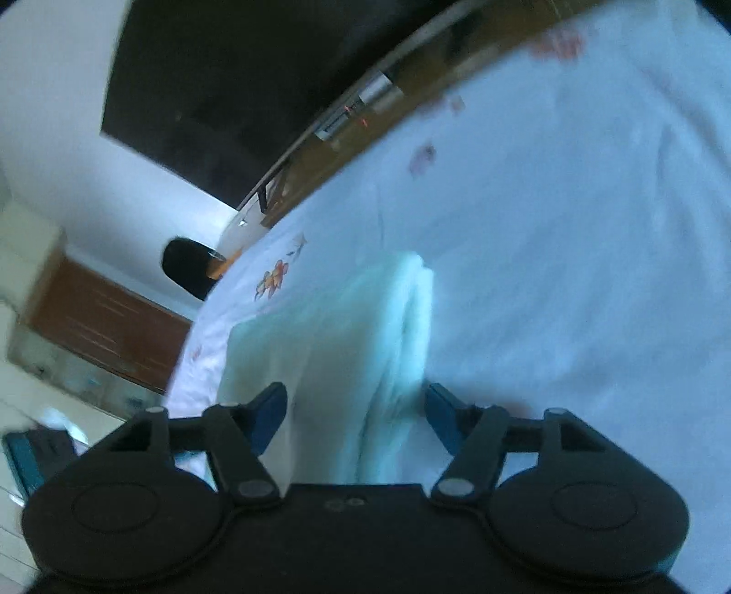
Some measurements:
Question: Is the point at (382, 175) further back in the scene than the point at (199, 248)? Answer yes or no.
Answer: no

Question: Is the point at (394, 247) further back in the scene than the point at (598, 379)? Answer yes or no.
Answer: yes

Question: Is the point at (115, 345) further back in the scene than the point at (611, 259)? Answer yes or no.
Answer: yes

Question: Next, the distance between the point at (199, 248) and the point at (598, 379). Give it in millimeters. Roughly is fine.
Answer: 2253 millimeters

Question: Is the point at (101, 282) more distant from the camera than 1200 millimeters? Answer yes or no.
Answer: yes

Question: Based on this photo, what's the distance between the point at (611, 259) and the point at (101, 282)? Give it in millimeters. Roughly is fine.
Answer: 3489 millimeters

